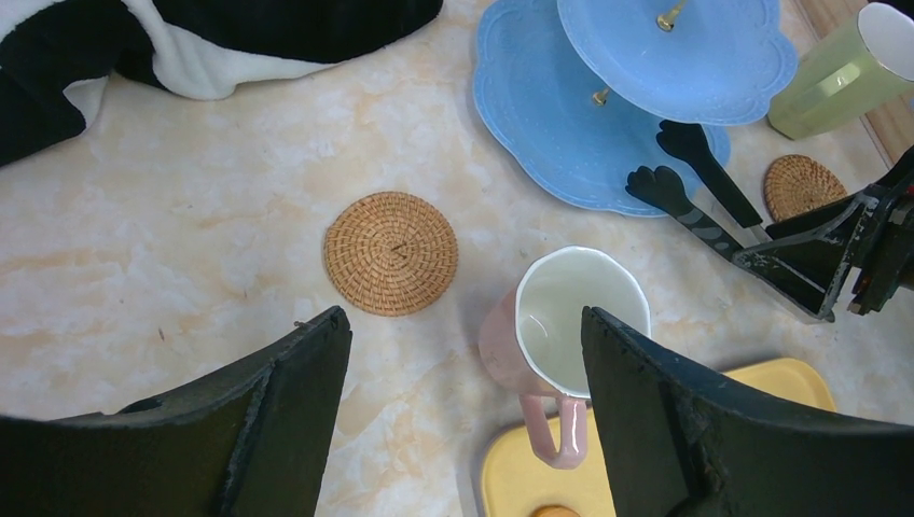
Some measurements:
Operator: What would you say the width of the cork coaster at x=388, y=239 is?
(1) 5.9 cm
(2) 9.6 cm
(3) 3.6 cm
Robot: 2
Operator: What is the true 3D distance from the cup at x=576, y=279 to the cork coaster at x=388, y=239?
(1) 14.4 cm
(2) 3.3 cm
(3) 6.9 cm
Robot: 1
